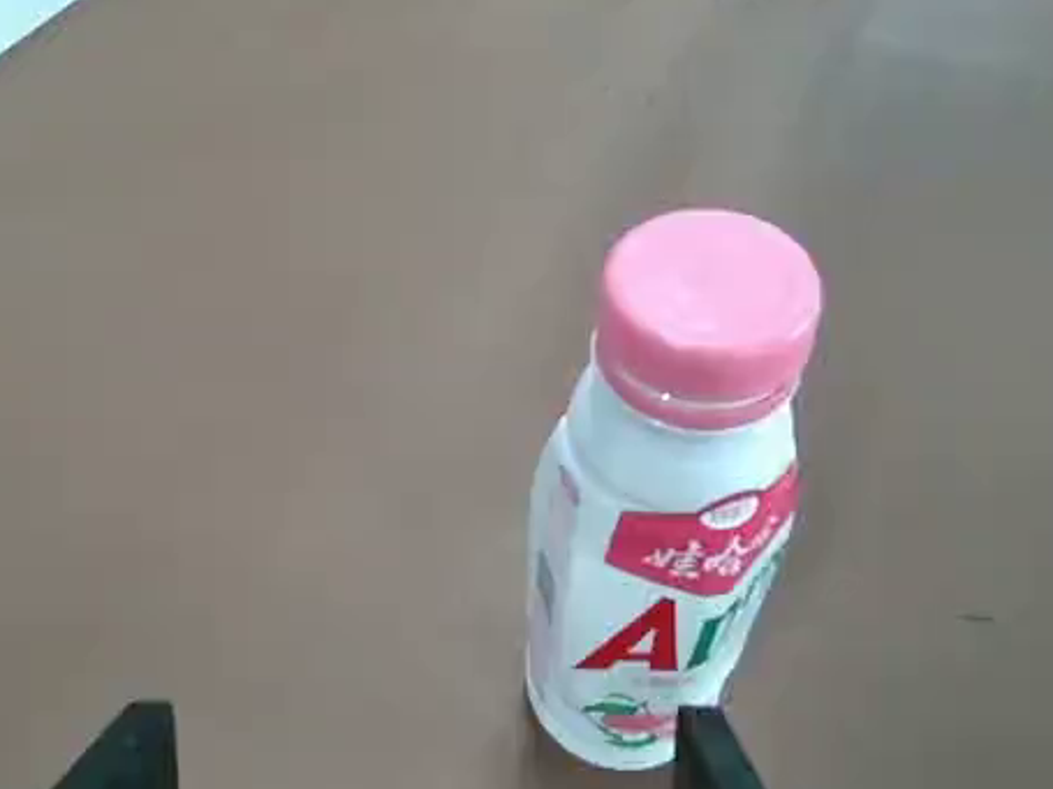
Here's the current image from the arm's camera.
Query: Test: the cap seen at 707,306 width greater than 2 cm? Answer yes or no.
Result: yes
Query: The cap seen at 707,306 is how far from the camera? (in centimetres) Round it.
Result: 16 cm
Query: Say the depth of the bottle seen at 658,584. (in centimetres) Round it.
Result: 20 cm
